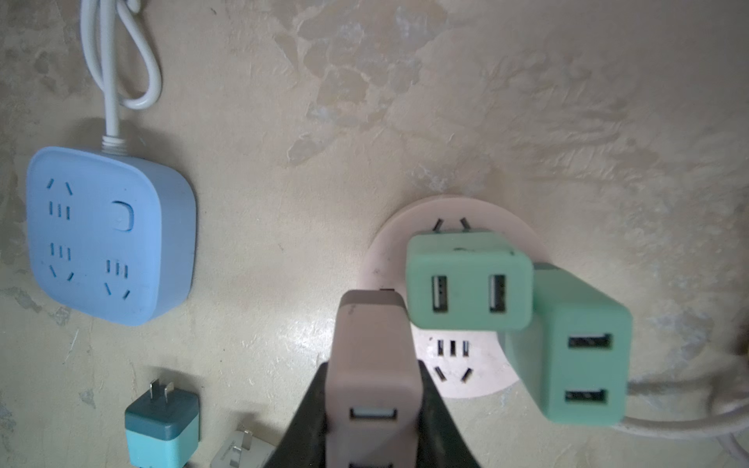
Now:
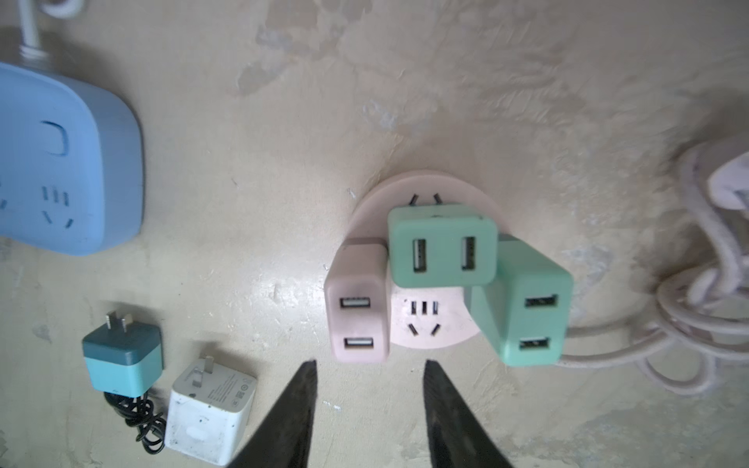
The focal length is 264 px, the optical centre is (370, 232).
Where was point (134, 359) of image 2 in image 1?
[172, 434]
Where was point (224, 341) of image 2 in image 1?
[263, 413]
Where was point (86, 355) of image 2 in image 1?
[127, 427]
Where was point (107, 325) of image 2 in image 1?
[149, 394]
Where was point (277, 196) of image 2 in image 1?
[323, 261]
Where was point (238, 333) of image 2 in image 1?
[277, 404]
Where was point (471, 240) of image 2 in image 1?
moved
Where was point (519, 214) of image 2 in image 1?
[590, 277]
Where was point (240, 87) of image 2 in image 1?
[290, 158]
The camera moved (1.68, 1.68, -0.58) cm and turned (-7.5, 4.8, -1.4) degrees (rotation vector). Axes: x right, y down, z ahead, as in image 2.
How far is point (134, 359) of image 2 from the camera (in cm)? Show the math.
Same point in image 1: (172, 434)
Lens distortion: small, but non-square pixels can throw off triangulation
Depth by eye ≈ 19.2 cm
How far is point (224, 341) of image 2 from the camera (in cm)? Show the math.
Same point in image 1: (263, 413)
Lens distortion: small, but non-square pixels can throw off triangulation
Depth by eye ≈ 21.3 cm
